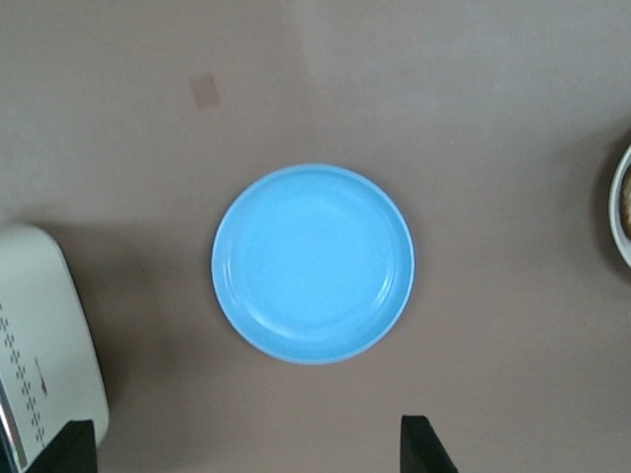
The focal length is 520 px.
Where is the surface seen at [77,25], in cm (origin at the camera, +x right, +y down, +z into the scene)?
(-22.9, -20.3, 47.9)

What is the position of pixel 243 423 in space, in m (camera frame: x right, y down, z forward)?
(-0.078, 0.202, 0.553)

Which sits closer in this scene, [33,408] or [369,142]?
[33,408]

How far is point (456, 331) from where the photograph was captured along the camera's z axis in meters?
0.551

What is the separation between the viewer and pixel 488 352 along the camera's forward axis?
1.828 ft

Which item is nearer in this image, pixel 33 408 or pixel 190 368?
pixel 33 408

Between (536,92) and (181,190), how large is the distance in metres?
0.365

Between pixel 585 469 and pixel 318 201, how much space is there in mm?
423

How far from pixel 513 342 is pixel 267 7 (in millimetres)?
424

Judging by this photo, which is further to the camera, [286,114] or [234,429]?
[234,429]

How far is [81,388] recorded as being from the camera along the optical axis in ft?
1.527

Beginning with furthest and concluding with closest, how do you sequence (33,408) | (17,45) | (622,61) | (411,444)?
(622,61), (17,45), (33,408), (411,444)

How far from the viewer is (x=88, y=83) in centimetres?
48.8

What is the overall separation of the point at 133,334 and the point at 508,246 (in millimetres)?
399

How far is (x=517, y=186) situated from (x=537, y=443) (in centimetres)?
28.4

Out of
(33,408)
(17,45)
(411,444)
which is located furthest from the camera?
(17,45)

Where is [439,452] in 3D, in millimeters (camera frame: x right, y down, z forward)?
(30, 53, 128)

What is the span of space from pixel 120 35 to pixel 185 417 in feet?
1.308

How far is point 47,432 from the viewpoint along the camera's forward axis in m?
0.397

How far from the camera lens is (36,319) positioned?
1.364 ft

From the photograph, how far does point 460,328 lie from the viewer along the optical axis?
55.1 cm

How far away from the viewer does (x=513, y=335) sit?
0.556 meters

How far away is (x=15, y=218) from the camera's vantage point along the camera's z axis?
503 millimetres
